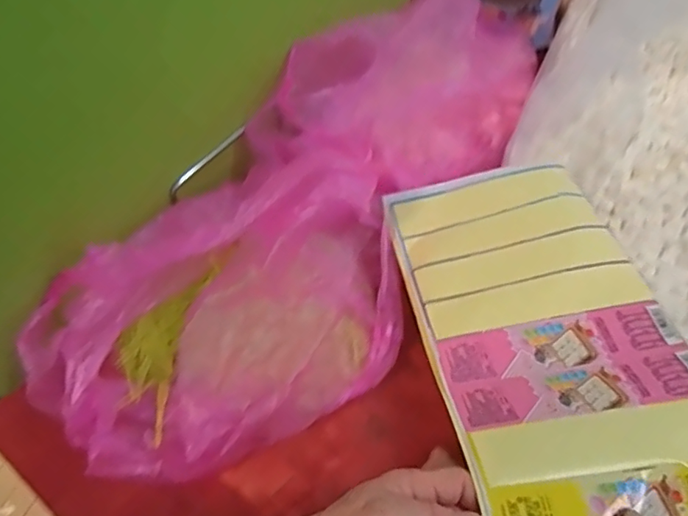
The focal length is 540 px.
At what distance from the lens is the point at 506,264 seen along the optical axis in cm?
46.6

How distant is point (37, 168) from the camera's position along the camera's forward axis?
417 mm

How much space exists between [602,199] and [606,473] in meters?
0.274

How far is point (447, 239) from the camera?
0.496 meters

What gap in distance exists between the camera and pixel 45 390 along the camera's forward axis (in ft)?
1.328

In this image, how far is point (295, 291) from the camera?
46.0cm

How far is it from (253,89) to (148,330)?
30.4cm

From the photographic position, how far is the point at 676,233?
503 mm

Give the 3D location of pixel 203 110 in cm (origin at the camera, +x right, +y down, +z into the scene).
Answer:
(-15.1, -15.7, 56.9)

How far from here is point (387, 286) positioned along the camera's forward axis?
1.596 ft

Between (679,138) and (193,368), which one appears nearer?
(193,368)

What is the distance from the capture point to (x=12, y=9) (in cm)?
28.3

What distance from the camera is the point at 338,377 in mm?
461

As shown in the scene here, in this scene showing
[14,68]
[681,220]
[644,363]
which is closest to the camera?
[14,68]

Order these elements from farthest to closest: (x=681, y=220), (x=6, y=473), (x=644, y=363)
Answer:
(x=6, y=473) > (x=681, y=220) > (x=644, y=363)

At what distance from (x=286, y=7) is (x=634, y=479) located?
538 millimetres

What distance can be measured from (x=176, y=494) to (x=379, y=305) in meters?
0.233

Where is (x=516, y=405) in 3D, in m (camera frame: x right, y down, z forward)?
(0.116, 0.100, 0.368)

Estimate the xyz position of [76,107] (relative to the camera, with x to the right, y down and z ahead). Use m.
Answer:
(-0.210, -0.118, 0.413)

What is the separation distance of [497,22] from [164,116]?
1.387 feet

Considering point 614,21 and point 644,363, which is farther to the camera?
point 614,21

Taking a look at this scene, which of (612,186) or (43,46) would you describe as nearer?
(43,46)

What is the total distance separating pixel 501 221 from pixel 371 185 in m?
0.132
